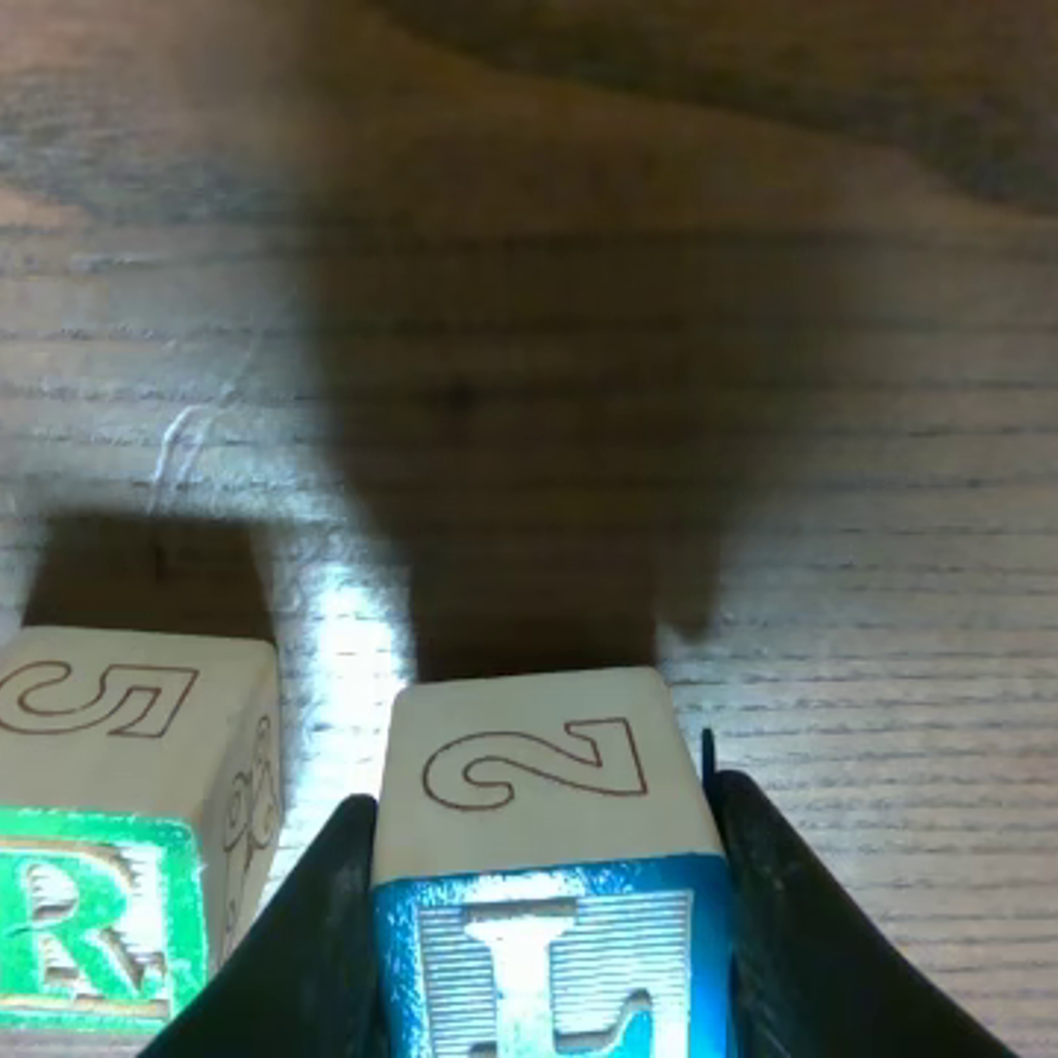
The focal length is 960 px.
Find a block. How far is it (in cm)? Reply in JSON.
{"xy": [553, 894], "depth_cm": 7.7}
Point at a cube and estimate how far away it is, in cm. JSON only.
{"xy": [72, 821], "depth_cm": 8.2}
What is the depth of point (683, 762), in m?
0.089
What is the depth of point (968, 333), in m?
0.096
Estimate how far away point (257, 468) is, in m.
0.101
